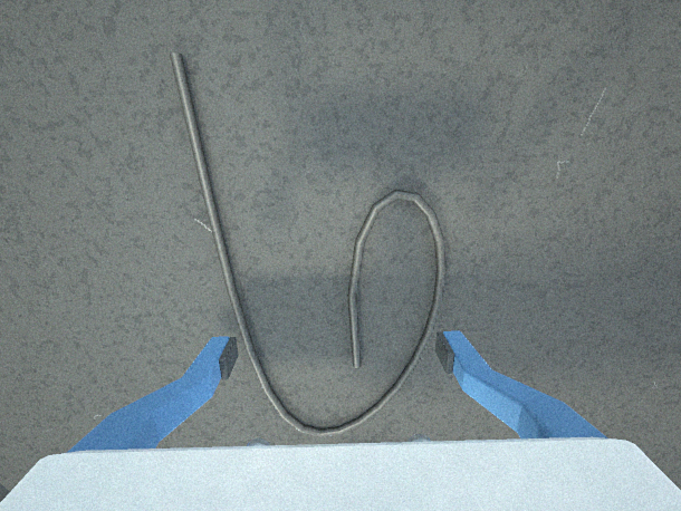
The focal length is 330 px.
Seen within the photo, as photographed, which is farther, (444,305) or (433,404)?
(433,404)

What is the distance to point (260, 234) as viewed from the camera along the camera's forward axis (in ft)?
0.49

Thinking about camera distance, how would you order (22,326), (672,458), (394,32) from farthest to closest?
1. (672,458)
2. (22,326)
3. (394,32)

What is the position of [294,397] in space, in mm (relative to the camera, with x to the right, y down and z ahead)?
(-26, 79, 181)

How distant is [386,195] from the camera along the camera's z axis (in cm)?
14.4

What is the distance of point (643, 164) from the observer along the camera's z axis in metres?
0.15

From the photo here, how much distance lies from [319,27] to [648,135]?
0.487 feet

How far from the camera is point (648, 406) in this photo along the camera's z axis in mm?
197

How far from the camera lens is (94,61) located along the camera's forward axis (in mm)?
123

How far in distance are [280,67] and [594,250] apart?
168 mm

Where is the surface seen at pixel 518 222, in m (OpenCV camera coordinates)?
(0.084, -0.015, 0.154)

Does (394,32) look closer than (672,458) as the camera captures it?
Yes

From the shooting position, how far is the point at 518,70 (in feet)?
0.43

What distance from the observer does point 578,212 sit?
154 millimetres

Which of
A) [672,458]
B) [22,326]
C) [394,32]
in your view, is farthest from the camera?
[672,458]

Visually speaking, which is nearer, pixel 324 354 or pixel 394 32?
pixel 394 32

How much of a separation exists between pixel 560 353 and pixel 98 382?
24.8cm

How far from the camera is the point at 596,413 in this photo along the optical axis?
7.76 inches

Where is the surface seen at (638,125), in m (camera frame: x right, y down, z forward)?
(0.129, -0.056, 0.143)

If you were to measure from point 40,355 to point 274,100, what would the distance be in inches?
6.75

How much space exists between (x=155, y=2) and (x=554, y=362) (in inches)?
9.79

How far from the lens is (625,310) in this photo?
17.4 centimetres

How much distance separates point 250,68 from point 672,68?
173mm
